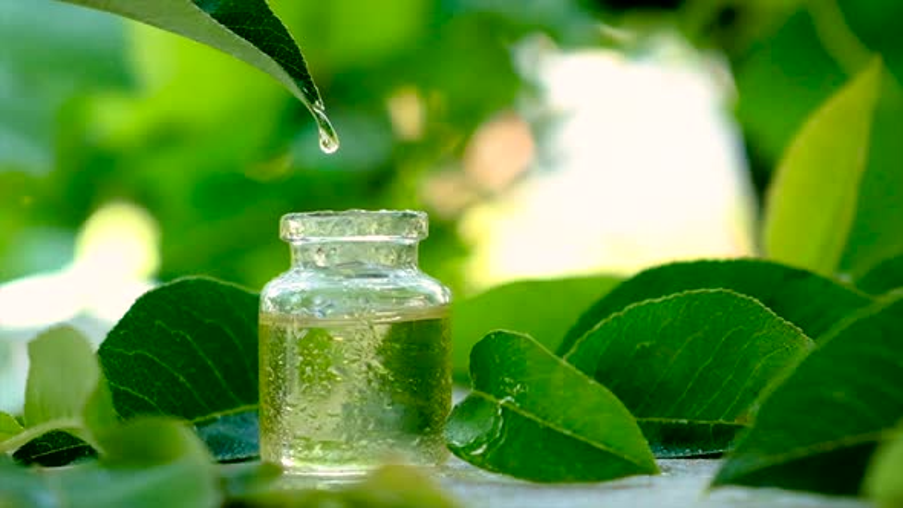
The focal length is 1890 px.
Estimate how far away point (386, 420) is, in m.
0.316
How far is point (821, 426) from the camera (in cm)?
25.1
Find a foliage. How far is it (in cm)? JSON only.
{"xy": [542, 418], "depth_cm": 28.5}
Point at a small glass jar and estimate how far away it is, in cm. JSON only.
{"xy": [352, 348], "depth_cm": 31.4}
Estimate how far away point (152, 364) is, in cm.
32.8
